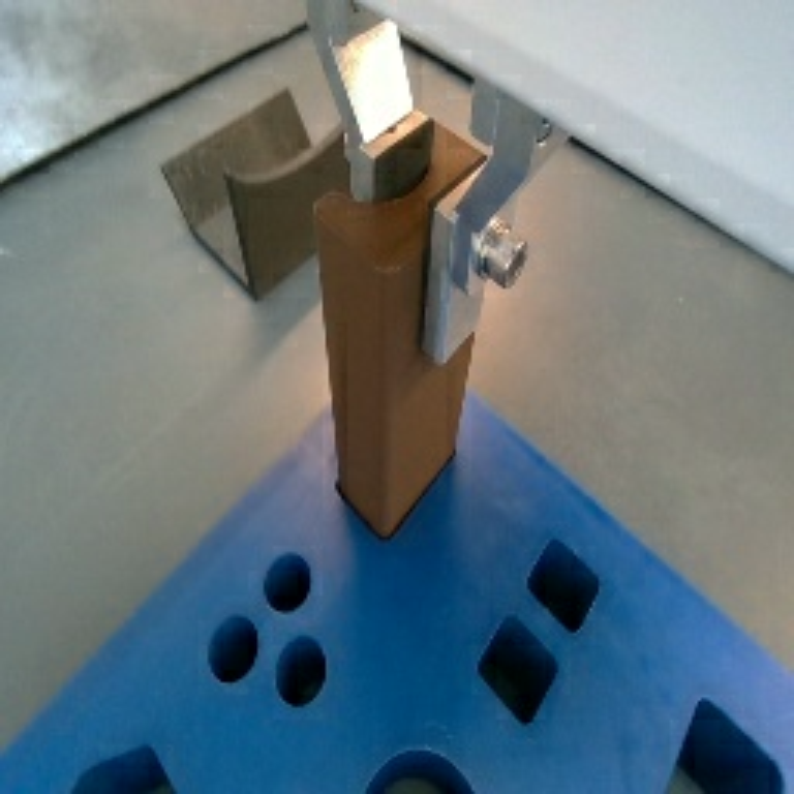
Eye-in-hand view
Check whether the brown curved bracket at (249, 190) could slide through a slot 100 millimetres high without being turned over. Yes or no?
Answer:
yes
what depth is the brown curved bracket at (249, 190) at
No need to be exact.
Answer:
291 millimetres
